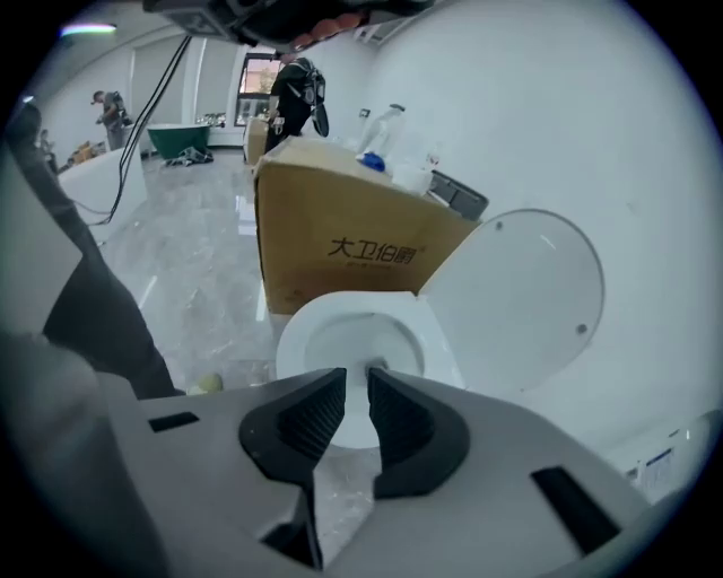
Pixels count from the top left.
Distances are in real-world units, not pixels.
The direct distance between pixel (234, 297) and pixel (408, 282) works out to 869 millimeters.
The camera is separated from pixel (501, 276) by 320 millimeters.
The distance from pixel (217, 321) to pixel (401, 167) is 969 millimeters.
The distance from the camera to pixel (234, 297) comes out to 737 millimeters.
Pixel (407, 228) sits 565 millimeters from the camera.
